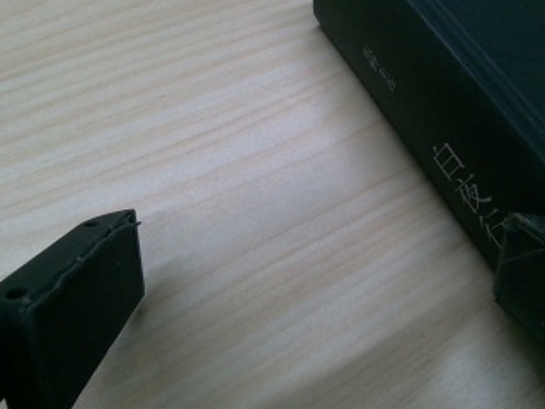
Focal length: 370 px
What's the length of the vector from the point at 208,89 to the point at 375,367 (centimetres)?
It comes to 10.4 centimetres.
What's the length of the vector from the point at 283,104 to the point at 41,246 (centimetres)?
It comes to 8.7 centimetres.
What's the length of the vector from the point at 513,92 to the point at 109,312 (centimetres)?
It comes to 9.9 centimetres.
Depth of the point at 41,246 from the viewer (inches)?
Looks like 4.2 inches.
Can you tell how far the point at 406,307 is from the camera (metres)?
The point at 406,307 sits about 0.104 metres away.
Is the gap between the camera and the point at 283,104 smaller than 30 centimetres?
Yes
